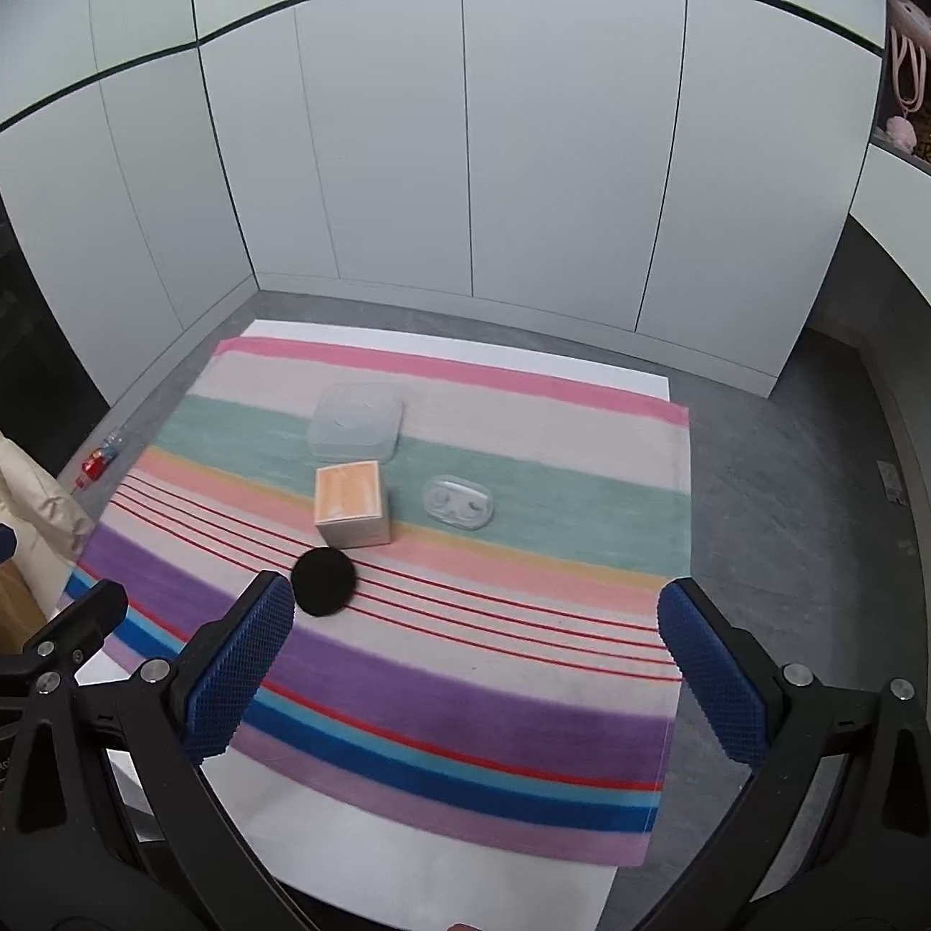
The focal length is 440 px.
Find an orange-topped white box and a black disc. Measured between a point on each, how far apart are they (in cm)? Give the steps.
Orange-topped white box: at (349, 505), depth ≈ 30.7 cm
Black disc: at (321, 573), depth ≈ 31.0 cm
Offset across the image ≈ 5.9 cm
Depth offset = 31.0 − 30.7 = 0.3 cm
Straight-line distance = √(offset across the image² + depth offset²) = √(5.9² + 0.3²) = 5.9 cm
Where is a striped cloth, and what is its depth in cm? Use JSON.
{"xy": [493, 690], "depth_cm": 26.5}
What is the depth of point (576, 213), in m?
0.920
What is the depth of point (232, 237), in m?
1.278
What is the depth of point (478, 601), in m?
0.306
